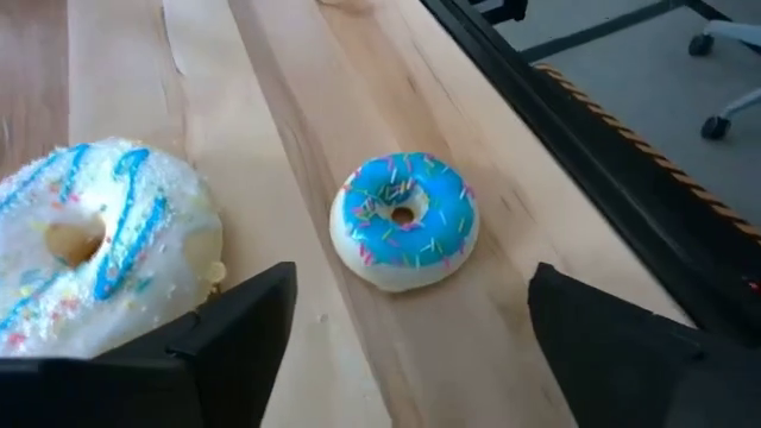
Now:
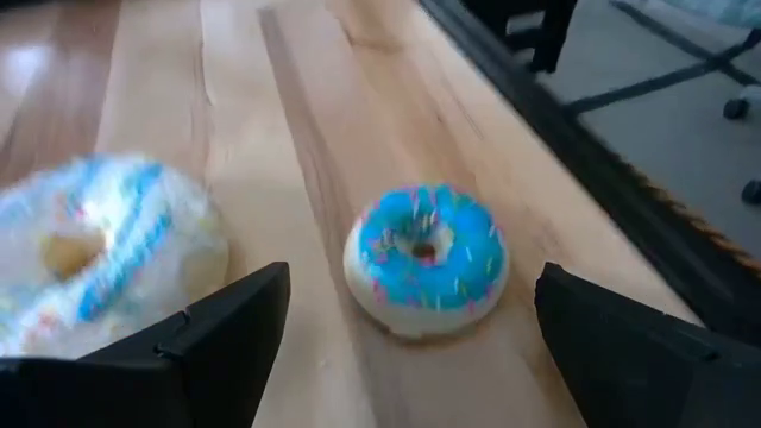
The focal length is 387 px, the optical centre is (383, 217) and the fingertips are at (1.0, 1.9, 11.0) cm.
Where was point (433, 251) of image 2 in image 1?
[411, 214]
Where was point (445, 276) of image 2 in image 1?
[422, 237]
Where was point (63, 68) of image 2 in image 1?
[18, 43]
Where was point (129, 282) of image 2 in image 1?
[136, 263]
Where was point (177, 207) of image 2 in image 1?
[170, 189]
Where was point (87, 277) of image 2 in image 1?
[95, 261]
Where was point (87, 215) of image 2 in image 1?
[82, 202]
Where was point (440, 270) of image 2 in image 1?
[418, 232]
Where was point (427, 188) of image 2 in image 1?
[403, 156]
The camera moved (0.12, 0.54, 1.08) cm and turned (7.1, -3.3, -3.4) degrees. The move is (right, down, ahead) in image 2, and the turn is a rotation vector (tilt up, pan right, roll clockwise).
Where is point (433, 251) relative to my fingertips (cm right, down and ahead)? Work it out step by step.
Match in image 1: (411, 214)
Lens distortion: small
Corrected for the turn = (411, 214) rotated by (-7.1, 3.3, 3.4) degrees = (433, 265)
Disparity in y = 265 - 251 = 14 px
Pixels from centre = 265 - 217 = 48 px
Depth = (focal length * move down - pixels from centre * move ahead) / disparity = (387 * 0.54 - 48 * 1.08) / 14 = (208.98 - 51.84) / 14 = 157.14 / 14 = 11.2 cm
Right of the camera = (x - centre x) * depth / focal length = (433 - 383) * 11.2 / 387 = 1.4 cm
Down from the camera = (y - centre y) * depth / focal length = (251 - 217) * 11.2 / 387 = 1.0 cm
From the fingertips = (right, down, depth) - fingertips = (1.4, 1.0, 11.2) - (1.0, 1.9, 11.0) = (0.4, -0.9, 0.2) cm
If I closed now, would that point be between the fingertips? maybe
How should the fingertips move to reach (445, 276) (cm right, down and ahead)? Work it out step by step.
Match in image 1: (422, 237)
Lens distortion: small
Corrected for the turn = (422, 237) rotated by (-7.1, 3.3, 3.4) degrees = (443, 289)
Disparity in y = 289 - 276 = 13 px
Pixels from centre = 289 - 217 = 72 px
Depth = (focal length * move down - pixels from centre * move ahead) / disparity = (387 * 0.54 - 72 * 1.08) / 13 = (208.98 - 77.76) / 13 = 131.22 / 13 = 10.1 cm
Right of the camera = (x - centre x) * depth / focal length = (445 - 383) * 10.1 / 387 = 1.6 cm
Down from the camera = (y - centre y) * depth / focal length = (276 - 217) * 10.1 / 387 = 1.5 cm
From the fingertips = (right, down, depth) - fingertips = (1.6, 1.5, 10.1) - (1.0, 1.9, 11.0) = (0.6, -0.4, -0.9) cm
If I closed now, would that point be between the fingertips? yes
